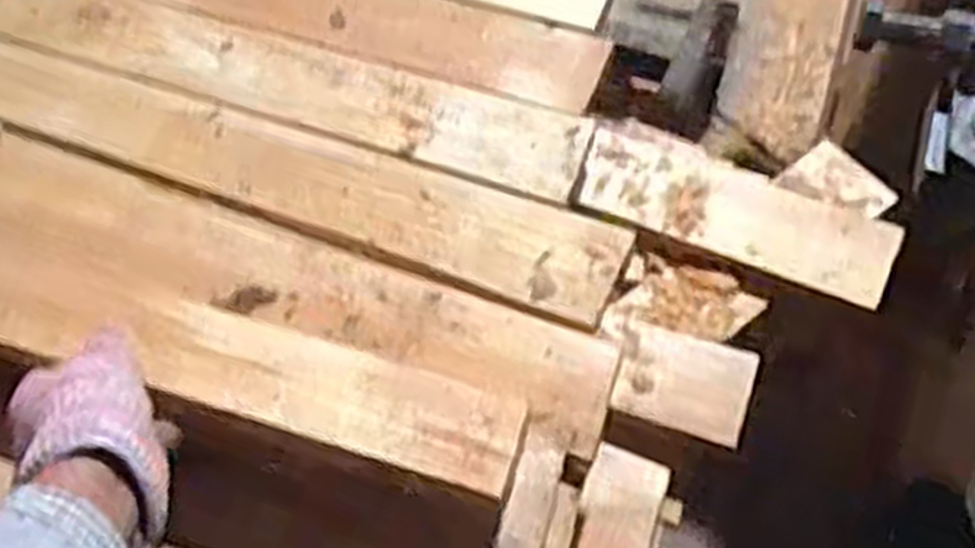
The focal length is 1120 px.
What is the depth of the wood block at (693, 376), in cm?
75.2
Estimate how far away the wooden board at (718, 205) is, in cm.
82.5
